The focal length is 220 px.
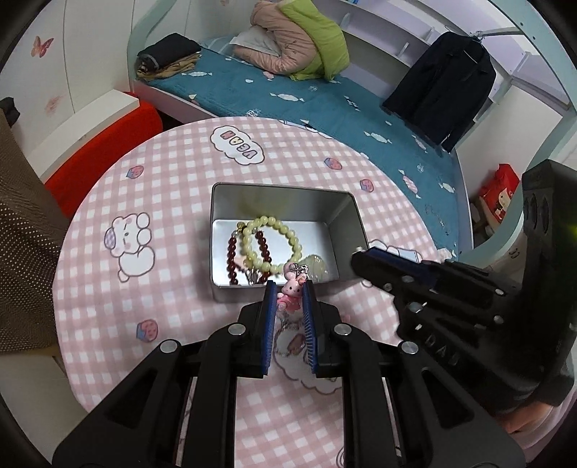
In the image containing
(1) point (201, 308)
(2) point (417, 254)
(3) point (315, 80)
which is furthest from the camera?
(3) point (315, 80)

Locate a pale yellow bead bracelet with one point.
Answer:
(268, 219)

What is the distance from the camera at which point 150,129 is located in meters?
0.88

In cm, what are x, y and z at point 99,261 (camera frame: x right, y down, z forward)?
(-21.0, 3.3, 17.7)

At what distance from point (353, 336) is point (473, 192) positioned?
7.012 ft

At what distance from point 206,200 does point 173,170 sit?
0.07 m

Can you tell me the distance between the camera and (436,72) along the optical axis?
0.85 metres

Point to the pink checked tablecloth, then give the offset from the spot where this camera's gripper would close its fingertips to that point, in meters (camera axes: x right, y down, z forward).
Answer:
(180, 180), offset (-0.137, -0.100, 0.124)

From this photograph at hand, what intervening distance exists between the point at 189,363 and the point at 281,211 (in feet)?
0.65

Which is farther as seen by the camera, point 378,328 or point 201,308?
point 378,328

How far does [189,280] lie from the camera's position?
0.20m

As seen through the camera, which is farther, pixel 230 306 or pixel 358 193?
pixel 358 193

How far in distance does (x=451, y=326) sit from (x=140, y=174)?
33.9 cm

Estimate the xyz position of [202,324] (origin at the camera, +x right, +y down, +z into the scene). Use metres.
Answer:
(-0.083, 0.090, 0.189)

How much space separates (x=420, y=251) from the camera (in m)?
0.32

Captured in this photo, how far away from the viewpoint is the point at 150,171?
0.810 ft

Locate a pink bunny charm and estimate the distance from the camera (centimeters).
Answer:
[292, 290], 12.7 centimeters

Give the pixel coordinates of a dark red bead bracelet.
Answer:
(231, 251)

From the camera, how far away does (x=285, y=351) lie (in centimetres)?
20.0

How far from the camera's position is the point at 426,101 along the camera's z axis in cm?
101.7

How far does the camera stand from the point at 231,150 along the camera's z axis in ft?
0.99
